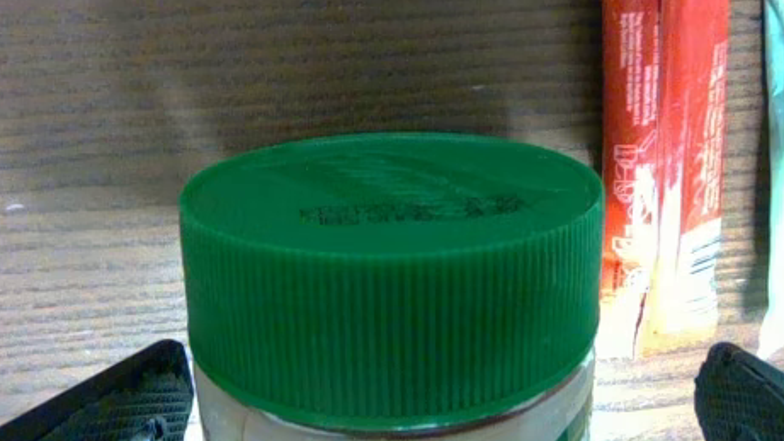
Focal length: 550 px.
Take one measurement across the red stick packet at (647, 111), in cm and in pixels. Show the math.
True size ≈ 2.5 cm
Edge pixels: (605, 110), (724, 115)
Size in the image = sqrt((724 - 605)^2 + (115 - 110)^2) = 119 px
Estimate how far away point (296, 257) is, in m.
0.063
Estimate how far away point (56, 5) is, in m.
0.106
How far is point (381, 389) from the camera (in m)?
0.065
